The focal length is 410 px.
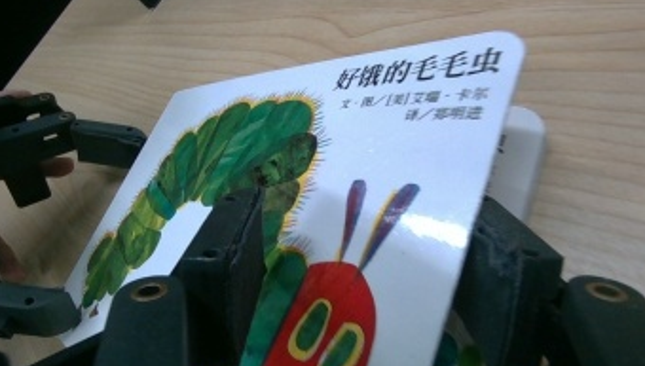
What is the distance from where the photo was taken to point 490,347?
0.08 m

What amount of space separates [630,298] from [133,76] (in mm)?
315

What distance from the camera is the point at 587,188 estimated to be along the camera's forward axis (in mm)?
113

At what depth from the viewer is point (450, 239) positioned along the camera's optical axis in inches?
3.19

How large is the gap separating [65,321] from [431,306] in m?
0.15

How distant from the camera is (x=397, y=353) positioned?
0.08 metres

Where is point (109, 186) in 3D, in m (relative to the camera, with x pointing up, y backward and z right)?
(-0.002, -0.249, -0.130)

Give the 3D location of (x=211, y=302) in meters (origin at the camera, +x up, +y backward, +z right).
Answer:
(-0.021, -0.073, -0.020)

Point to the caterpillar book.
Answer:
[296, 249]

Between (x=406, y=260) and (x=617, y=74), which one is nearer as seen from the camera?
(x=406, y=260)

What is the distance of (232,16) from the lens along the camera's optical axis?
0.866ft

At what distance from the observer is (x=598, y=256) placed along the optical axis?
4.12 inches

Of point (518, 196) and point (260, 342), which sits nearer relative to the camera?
point (260, 342)

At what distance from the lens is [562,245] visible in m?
0.11

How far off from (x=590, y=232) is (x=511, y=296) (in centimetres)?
5.5

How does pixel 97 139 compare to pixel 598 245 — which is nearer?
pixel 598 245

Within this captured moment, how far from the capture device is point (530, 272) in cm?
6.8

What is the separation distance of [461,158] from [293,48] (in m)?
0.15
